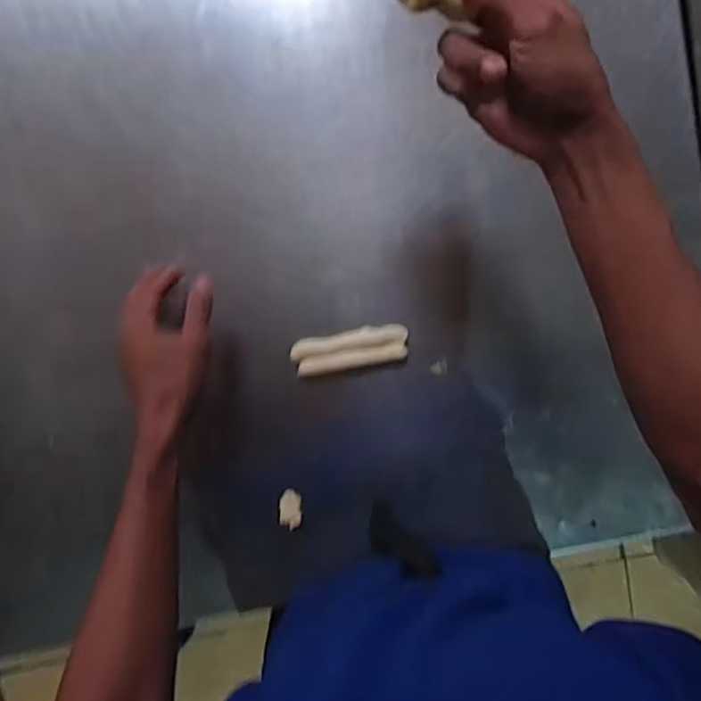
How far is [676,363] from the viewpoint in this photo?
1.242 feet

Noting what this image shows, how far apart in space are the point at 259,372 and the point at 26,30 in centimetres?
40.8

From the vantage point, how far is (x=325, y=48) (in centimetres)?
60.6

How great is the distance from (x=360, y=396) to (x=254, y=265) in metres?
0.177

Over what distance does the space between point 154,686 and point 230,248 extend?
40.0cm

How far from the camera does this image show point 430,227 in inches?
24.51

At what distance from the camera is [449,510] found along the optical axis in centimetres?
62.3

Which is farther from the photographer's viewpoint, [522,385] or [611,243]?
[522,385]

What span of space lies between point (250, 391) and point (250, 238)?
0.161m

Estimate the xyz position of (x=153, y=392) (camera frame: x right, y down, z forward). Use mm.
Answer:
(-160, 35, 500)

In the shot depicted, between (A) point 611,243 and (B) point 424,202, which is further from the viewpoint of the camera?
(B) point 424,202

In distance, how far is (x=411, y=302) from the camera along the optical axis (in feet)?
2.096

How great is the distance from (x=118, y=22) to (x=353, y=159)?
0.872 feet

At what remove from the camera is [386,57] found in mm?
598

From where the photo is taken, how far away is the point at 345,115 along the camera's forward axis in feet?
2.019

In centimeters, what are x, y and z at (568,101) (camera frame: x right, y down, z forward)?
(13.1, -15.0, 36.8)

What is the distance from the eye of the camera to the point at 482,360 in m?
0.634

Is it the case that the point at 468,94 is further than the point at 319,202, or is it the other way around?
the point at 319,202

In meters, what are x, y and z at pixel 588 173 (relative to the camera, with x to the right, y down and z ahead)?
(0.148, -0.110, 0.382)

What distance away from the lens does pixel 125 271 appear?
633 millimetres

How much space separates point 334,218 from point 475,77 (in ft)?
0.930
